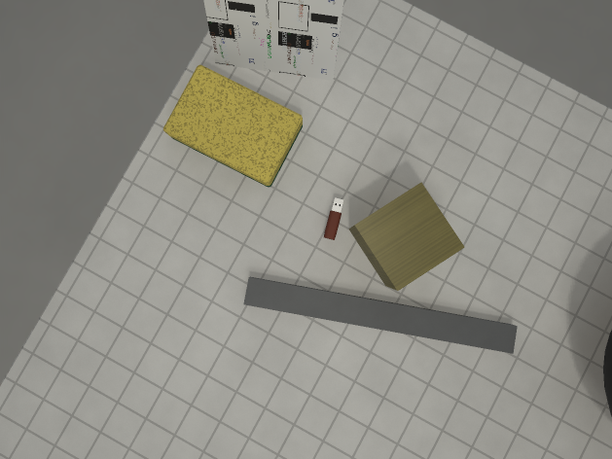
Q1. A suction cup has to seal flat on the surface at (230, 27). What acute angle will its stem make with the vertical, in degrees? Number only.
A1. 68

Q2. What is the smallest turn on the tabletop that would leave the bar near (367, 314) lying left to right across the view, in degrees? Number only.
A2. 10

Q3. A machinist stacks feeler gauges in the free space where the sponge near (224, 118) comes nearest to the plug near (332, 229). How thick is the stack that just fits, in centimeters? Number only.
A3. 6

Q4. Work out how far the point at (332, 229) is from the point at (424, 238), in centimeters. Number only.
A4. 8

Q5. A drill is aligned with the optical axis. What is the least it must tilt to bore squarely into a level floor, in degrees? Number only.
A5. 4

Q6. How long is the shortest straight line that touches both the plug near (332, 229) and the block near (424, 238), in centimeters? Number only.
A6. 1

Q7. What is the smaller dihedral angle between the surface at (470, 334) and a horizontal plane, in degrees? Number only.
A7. 0

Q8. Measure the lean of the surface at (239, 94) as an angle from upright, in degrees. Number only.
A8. 90

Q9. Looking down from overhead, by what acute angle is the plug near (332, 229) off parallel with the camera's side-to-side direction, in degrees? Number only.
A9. 75

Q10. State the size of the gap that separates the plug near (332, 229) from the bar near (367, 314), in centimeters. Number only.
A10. 4

